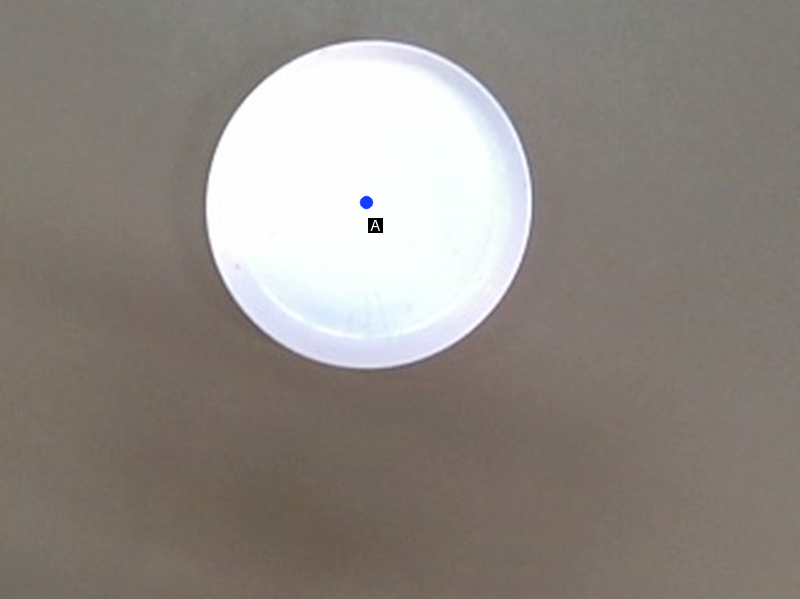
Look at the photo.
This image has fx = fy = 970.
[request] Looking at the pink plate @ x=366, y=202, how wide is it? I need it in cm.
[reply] 18.6
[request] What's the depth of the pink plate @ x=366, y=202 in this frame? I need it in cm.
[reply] 56.1
